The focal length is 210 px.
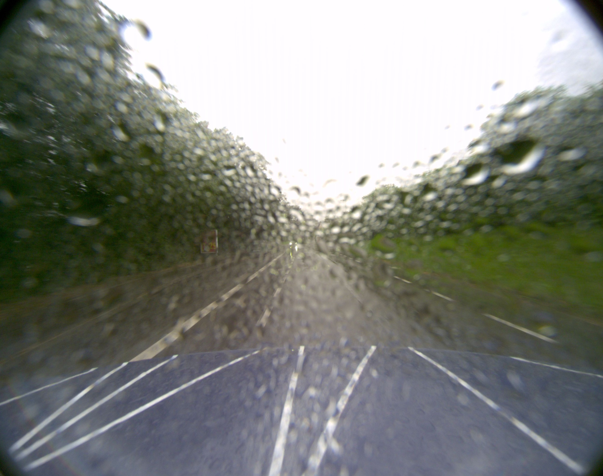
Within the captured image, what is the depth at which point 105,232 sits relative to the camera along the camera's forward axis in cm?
823

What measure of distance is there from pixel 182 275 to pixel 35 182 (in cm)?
567

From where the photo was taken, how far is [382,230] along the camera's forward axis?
18980 mm

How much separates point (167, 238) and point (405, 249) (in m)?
14.0

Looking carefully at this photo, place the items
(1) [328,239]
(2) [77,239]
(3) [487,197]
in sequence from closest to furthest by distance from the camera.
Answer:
1. (2) [77,239]
2. (3) [487,197]
3. (1) [328,239]

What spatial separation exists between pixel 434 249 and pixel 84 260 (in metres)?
14.1

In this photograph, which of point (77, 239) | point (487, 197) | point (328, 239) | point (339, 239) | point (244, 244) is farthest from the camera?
point (328, 239)

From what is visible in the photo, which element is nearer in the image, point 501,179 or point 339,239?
point 501,179

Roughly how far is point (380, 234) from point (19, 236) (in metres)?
20.6

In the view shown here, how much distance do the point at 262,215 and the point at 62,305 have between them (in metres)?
18.0

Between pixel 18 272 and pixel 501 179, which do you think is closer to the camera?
pixel 18 272

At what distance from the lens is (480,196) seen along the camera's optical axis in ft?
28.3

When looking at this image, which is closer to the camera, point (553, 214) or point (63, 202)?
point (63, 202)

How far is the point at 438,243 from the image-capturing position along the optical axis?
1054cm

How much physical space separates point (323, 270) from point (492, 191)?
7268 millimetres

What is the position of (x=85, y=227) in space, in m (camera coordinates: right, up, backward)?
(-7.57, 0.45, -7.39)

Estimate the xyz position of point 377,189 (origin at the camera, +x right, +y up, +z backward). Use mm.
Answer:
(7077, 4817, -19911)

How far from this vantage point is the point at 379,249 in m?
15.6

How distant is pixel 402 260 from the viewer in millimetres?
10735

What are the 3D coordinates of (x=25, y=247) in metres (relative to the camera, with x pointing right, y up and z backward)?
(-7.31, -0.18, -5.58)

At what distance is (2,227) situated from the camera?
16.4 feet

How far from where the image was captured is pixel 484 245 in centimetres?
770

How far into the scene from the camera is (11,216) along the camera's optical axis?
4921mm
